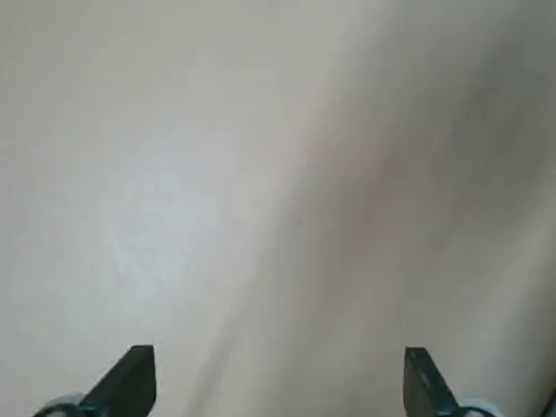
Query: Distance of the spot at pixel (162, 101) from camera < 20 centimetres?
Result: no
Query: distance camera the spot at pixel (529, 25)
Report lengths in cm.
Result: 42.1 centimetres
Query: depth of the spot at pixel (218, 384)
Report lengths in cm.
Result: 48.0 centimetres
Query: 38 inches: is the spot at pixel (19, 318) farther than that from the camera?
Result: no
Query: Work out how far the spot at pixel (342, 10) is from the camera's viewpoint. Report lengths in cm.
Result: 42.2 centimetres
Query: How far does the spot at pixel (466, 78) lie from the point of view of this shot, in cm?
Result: 42.9 centimetres
